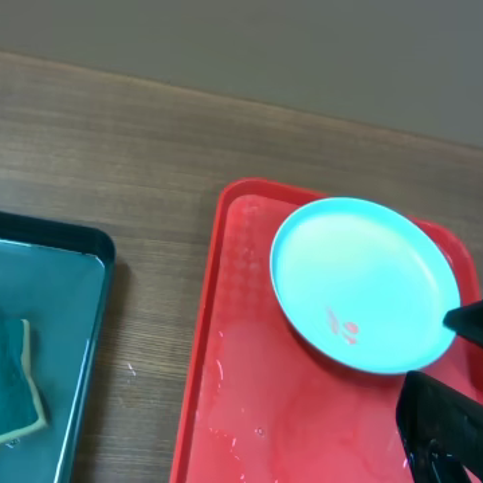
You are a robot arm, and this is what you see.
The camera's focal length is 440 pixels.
[request] Lateral shift needed to align the end effector with the plate located at (361, 273)? Give it in m. Number only. Positive means right.
[reply] +0.190
[request] Along the approach axis only, how far from the fingertips to the green-topped sponge? Give it in m. Number only.
[reply] 0.164
[request] On which side, left or right, of the fingers is the red tray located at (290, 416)?
[reply] right
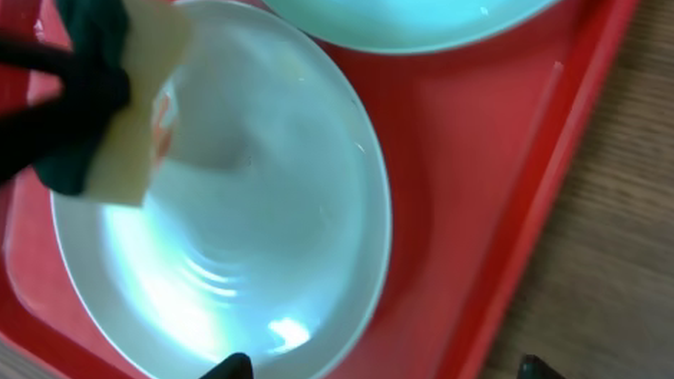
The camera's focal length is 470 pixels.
[request] Lateral shift needed to align the end effector with the white plate located at (224, 272)? Give it in m. Number only. Count right as positive.
[reply] -0.081
[request] Along the approach axis only, how far from the fingertips to the red tray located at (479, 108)? Give it in m. Number only.
[reply] 0.115
[request] On which side, left or right, of the fingers is the red tray?
[reply] right
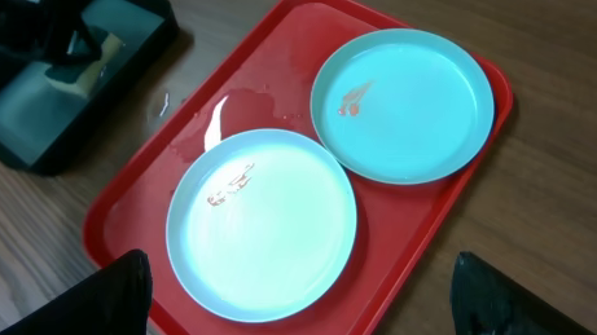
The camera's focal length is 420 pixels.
[request] Lateral shift needed to align the end effector with the red tray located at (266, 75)? Give it in m. Number only. Use signs: + is right.
[reply] -0.043
[request] Along the approach axis only, how far from the fingertips to the red tray? Give it in m. Number only.
[reply] 0.402
[request] On which side, left or right, of the fingers is the plate located at (262, 208)?
[reply] left
